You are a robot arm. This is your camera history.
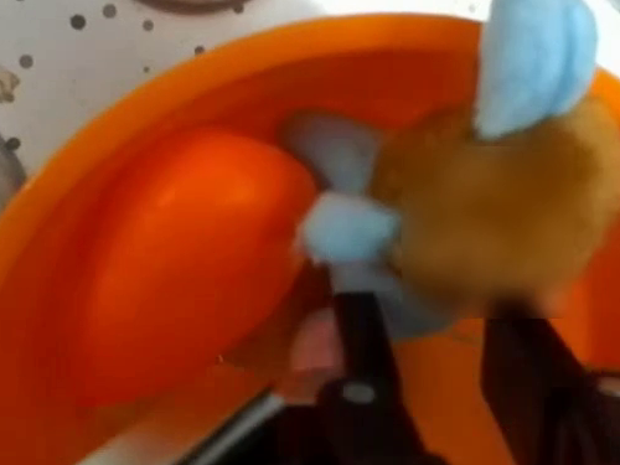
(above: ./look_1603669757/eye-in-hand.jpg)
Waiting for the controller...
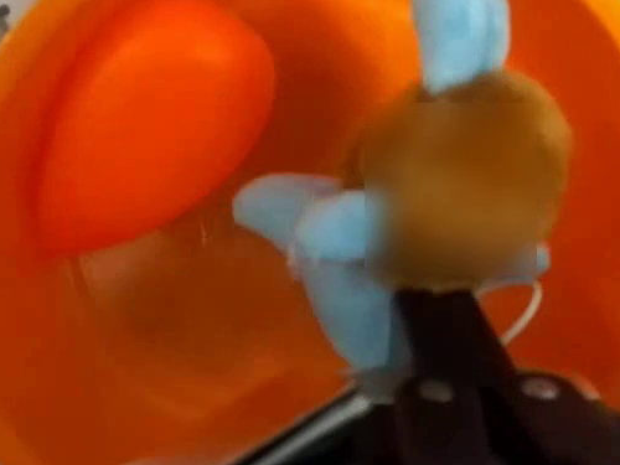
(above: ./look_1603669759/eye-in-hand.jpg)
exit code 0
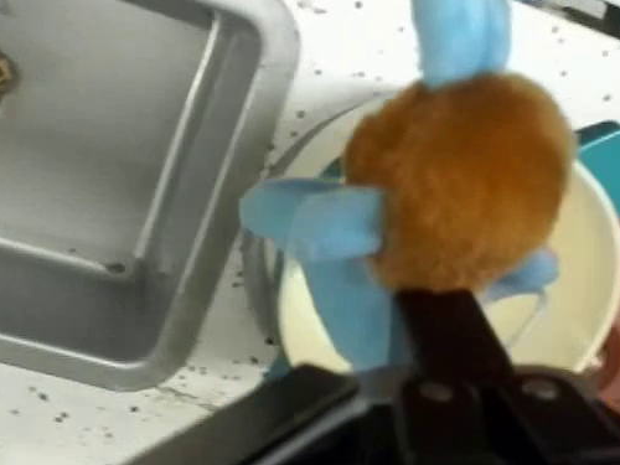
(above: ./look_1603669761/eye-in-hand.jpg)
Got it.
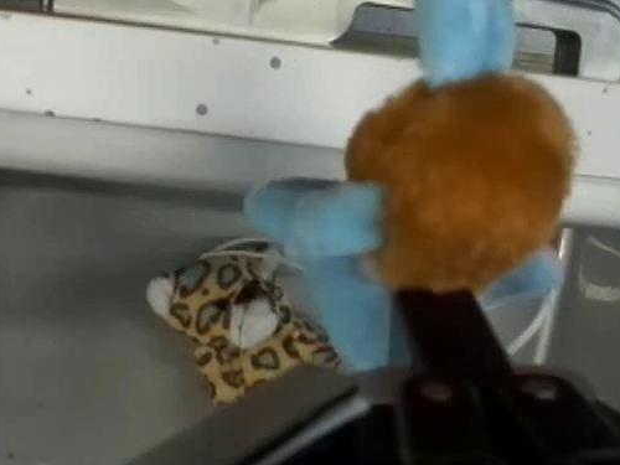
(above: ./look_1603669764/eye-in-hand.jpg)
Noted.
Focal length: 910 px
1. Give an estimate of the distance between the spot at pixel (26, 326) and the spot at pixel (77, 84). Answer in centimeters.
10.7 centimeters
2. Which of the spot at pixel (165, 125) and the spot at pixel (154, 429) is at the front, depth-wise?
The spot at pixel (165, 125)
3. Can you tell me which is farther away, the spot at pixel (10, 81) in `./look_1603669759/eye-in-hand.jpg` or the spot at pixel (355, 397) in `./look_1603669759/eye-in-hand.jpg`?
The spot at pixel (10, 81) in `./look_1603669759/eye-in-hand.jpg`
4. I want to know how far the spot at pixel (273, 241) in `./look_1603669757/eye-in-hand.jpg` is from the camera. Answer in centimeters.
18.2 centimeters
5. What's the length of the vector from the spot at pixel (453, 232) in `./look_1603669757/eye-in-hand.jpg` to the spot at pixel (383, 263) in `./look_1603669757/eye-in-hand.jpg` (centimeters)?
1.6 centimeters
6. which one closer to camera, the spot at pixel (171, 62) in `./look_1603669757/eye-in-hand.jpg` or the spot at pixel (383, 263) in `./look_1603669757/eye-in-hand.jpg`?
The spot at pixel (383, 263) in `./look_1603669757/eye-in-hand.jpg`
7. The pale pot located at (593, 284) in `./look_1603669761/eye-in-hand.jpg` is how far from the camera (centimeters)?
34.4 centimeters
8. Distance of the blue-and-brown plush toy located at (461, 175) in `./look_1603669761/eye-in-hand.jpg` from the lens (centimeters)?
15.4 centimeters
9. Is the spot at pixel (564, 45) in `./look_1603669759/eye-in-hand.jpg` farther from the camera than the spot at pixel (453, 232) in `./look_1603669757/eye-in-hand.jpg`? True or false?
True
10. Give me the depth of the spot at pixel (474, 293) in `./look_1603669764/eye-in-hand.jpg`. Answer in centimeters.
16.2 centimeters
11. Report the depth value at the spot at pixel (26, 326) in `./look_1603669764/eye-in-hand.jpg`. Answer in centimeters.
29.9 centimeters
